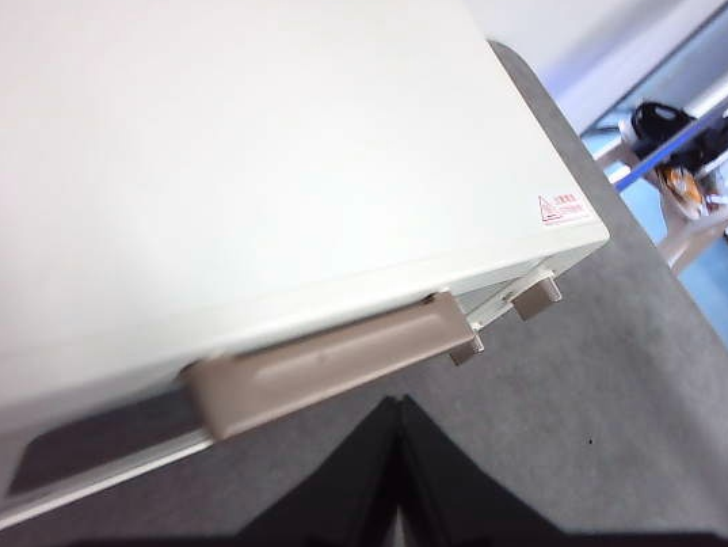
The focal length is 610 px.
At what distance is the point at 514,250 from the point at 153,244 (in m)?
0.177

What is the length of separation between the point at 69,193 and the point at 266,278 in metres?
0.067

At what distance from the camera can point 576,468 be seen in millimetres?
540

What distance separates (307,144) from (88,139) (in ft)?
0.289

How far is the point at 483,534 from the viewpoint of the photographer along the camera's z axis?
0.076 meters

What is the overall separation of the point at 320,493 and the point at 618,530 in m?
0.532

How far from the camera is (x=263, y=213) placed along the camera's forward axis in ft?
0.780

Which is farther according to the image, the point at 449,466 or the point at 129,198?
the point at 129,198

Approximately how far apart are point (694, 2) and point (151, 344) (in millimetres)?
1333

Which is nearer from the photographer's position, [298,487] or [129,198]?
[298,487]

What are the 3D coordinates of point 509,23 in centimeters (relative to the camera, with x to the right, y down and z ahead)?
(21.0, -36.0, 89.5)

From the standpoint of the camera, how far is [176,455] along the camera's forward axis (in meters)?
0.339

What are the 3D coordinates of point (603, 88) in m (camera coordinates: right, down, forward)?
(0.532, -0.409, 1.357)

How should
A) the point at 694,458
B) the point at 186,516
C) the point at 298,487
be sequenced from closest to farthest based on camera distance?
the point at 298,487 < the point at 186,516 < the point at 694,458

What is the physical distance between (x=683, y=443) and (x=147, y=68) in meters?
0.639

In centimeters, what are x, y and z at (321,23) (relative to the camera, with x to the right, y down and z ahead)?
(-2.2, -12.9, 32.7)

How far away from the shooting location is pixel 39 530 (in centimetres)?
32.5

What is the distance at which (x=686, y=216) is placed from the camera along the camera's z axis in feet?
5.713

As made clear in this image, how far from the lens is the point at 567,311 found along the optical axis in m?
0.659

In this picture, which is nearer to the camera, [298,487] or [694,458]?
[298,487]

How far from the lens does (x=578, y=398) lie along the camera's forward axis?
59.1cm

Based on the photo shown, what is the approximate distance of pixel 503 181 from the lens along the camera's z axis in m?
0.337

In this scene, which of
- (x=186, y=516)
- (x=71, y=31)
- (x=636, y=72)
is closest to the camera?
(x=71, y=31)
